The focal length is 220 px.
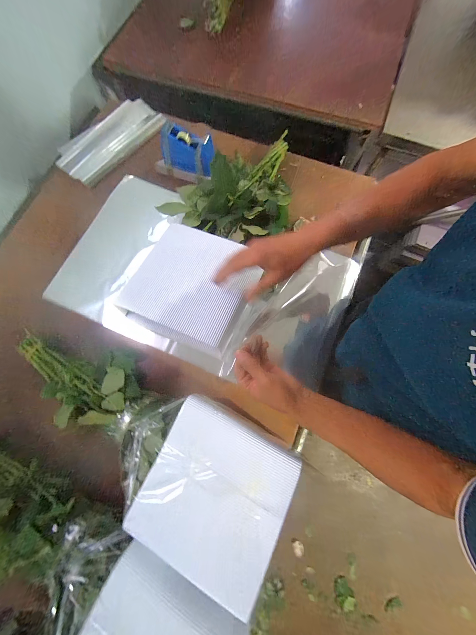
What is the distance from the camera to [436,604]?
978 mm

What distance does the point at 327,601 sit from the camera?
93.1 centimetres

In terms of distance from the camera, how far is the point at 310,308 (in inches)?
24.20

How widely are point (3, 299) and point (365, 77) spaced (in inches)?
67.59

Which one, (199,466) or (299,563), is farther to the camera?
(299,563)

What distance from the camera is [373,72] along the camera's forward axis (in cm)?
101.0

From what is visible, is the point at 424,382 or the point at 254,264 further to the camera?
the point at 424,382

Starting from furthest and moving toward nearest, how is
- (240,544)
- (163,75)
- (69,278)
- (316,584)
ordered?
(316,584)
(163,75)
(69,278)
(240,544)

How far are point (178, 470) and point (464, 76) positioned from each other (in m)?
1.443

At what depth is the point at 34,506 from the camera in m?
0.401

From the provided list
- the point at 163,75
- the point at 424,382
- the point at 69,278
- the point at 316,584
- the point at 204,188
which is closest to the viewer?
the point at 424,382

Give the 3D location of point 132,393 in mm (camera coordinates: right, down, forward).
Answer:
(-209, 151, 439)

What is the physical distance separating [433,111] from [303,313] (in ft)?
3.045

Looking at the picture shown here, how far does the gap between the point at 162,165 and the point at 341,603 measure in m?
1.782

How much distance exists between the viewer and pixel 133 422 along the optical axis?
0.404 metres

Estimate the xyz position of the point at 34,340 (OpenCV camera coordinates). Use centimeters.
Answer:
(-46.1, 5.1, 50.4)

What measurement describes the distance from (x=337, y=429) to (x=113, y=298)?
0.551m

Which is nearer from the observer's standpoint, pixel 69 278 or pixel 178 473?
pixel 178 473

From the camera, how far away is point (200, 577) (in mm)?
305

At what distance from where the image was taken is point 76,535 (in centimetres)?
37.9

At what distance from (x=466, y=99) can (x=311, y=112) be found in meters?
0.628

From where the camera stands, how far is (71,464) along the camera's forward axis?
0.484m

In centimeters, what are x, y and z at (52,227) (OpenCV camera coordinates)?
(-54.4, -26.3, 65.3)
